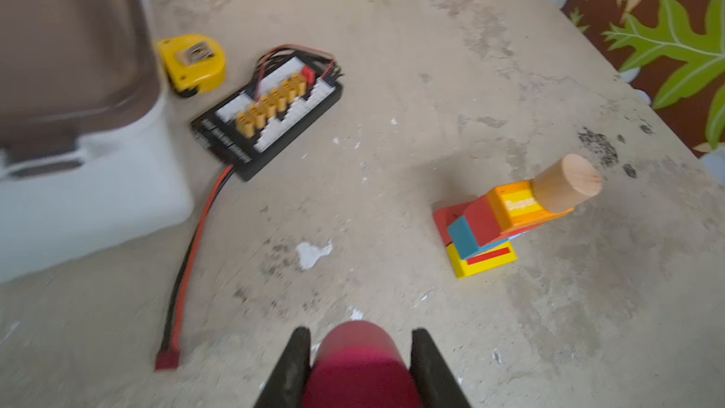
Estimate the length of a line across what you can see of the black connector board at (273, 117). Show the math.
Physical size ≈ 6.7 cm
Endpoints: (246, 85), (293, 140)
Size in pixels = √((293 − 246)² + (140 − 85)²) = 72 px
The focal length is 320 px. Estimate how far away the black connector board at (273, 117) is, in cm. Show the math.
Distance from the camera = focal length × physical size / size in pixels = 320 × 6.7 / 72 = 29.8 cm
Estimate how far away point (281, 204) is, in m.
0.280
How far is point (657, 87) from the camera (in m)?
0.526
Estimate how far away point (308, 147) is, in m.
0.313
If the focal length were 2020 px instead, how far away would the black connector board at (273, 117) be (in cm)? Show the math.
Distance from the camera = focal length × physical size / size in pixels = 2020 × 6.7 / 72 = 188.0 cm
